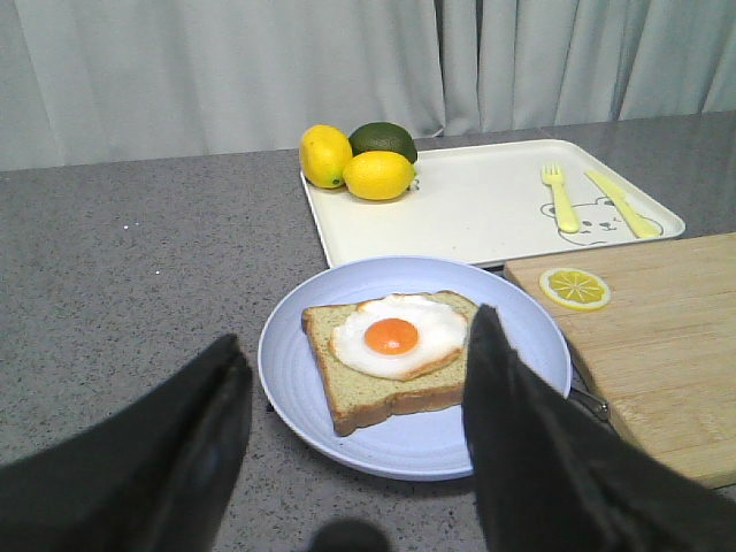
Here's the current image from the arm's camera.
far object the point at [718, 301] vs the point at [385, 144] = the point at [385, 144]
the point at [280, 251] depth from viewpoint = 0.572m
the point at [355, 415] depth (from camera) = 0.374m
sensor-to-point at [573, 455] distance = 0.077m
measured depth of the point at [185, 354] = 0.447m
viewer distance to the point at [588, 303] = 0.481m
